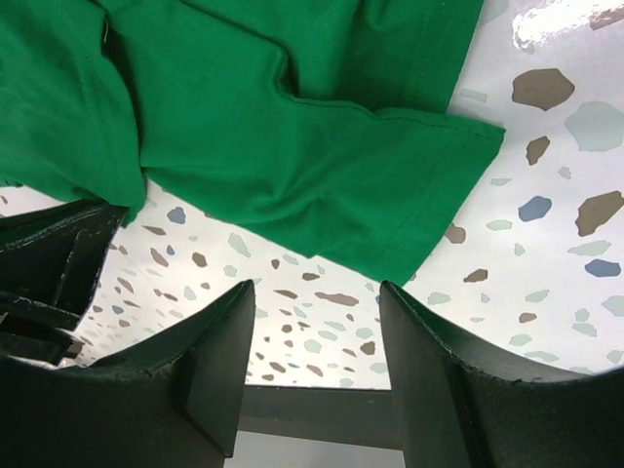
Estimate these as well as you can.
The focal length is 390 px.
The 3D distance between the spot at x=590, y=52 and the spot at x=342, y=180 comes to 4 inches.
Seen from the camera, the spot at x=342, y=180 lies at a depth of 7 inches.
In camera coordinates, the spot at x=442, y=119 has a depth of 6 inches.
